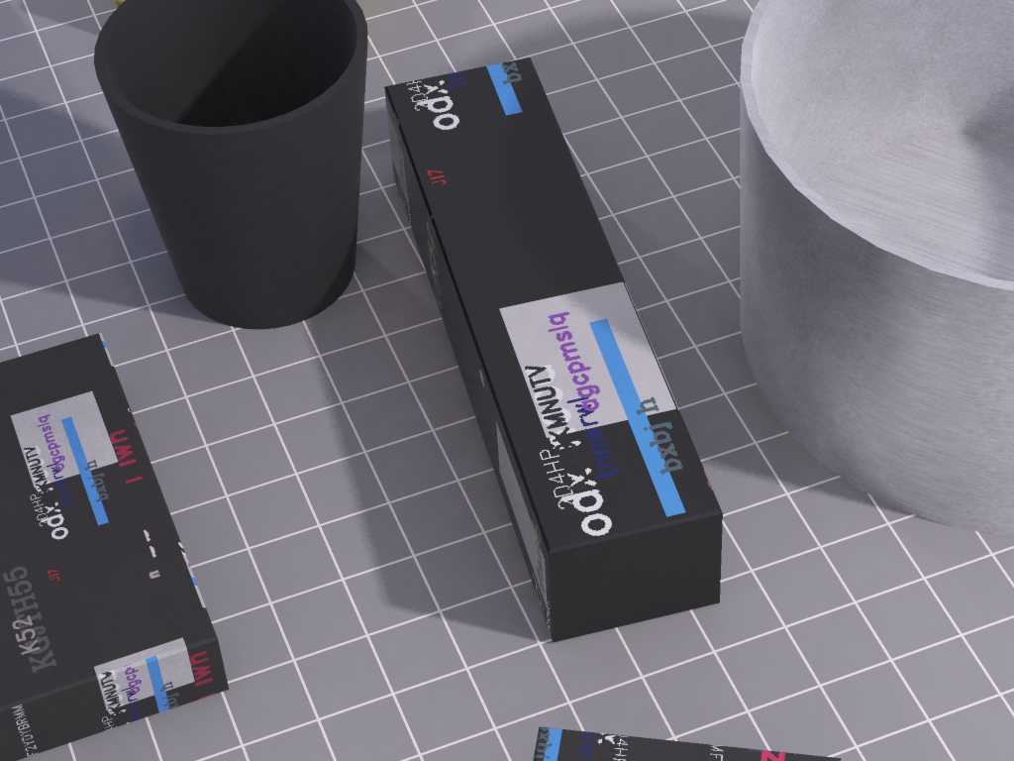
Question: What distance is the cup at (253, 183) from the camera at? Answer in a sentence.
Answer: The distance from the camera to the cup at (253, 183) comes out to 66.3 centimetres.

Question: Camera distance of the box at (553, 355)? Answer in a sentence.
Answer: The box at (553, 355) sits 65.1 centimetres from the camera.

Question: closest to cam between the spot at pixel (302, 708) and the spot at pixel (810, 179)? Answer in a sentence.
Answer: Between the spot at pixel (302, 708) and the spot at pixel (810, 179), the one that comes first in depth is the spot at pixel (302, 708).

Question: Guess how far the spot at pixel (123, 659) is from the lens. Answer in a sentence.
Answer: Looking through the camera, the spot at pixel (123, 659) is about 60.7 centimetres away.

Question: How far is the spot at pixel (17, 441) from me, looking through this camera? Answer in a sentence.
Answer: By my estimate, the spot at pixel (17, 441) is 65.9 centimetres from the camera.

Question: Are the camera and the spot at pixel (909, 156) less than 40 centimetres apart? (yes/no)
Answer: No

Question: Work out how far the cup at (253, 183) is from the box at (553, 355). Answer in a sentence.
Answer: The cup at (253, 183) and the box at (553, 355) sit about 9.6 centimetres from each other.

